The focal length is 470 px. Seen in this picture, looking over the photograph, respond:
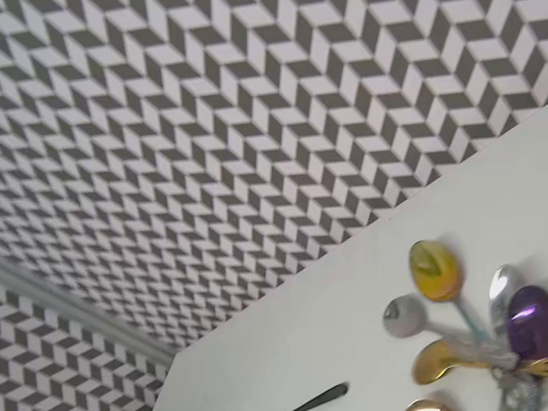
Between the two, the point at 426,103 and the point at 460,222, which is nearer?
the point at 460,222

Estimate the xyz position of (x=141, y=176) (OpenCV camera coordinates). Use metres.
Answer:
(-0.158, -0.027, 0.638)

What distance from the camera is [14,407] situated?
774mm

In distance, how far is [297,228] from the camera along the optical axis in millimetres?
619

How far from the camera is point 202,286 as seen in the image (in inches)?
30.06

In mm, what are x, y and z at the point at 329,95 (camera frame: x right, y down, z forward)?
(61, -99, 487)

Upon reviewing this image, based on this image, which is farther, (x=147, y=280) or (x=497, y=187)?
(x=147, y=280)

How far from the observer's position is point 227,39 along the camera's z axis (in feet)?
1.587

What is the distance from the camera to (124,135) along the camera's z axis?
0.602 m

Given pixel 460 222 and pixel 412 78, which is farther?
pixel 412 78

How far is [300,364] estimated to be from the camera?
1.558 feet

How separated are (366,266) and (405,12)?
0.222 m

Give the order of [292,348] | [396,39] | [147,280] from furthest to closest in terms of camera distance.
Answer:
[147,280] > [292,348] > [396,39]

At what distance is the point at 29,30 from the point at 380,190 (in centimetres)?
38.1

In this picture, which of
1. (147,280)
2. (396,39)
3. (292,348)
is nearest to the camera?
(396,39)

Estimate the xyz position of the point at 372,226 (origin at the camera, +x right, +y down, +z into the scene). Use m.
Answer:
(0.114, 0.023, 0.518)

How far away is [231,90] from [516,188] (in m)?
0.296

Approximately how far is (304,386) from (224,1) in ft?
1.107

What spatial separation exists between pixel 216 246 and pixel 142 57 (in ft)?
0.832

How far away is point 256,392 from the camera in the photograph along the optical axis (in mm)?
512

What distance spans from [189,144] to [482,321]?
1.267 feet

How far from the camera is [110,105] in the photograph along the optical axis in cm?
57.6

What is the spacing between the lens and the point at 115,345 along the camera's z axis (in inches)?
34.81
